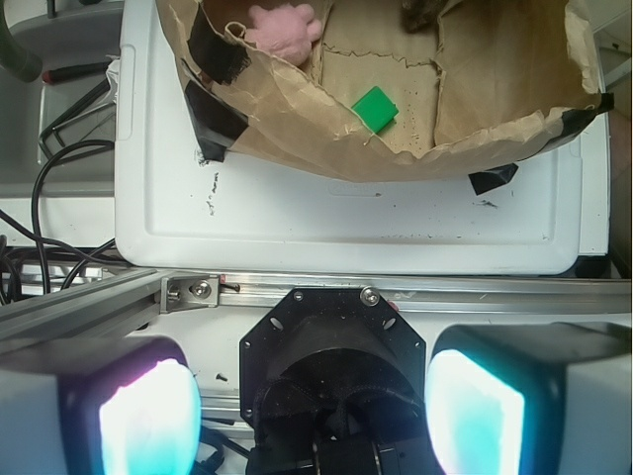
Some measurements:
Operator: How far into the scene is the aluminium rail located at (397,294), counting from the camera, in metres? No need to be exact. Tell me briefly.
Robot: The distance between the lens and the aluminium rail located at (397,294) is 0.29 m.
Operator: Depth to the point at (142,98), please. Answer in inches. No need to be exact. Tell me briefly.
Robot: Along the camera's viewing axis, the point at (142,98) is 11 in out.
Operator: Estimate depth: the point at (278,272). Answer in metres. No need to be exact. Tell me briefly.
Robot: From where the picture was taken, the point at (278,272) is about 0.29 m away.
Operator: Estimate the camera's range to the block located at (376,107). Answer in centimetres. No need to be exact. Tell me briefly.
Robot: The block located at (376,107) appears at a camera distance of 27 cm.
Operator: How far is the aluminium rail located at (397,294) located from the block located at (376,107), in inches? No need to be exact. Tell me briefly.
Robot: Straight-line distance, the aluminium rail located at (397,294) to the block located at (376,107): 6 in.
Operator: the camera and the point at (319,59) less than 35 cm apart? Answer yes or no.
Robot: Yes.
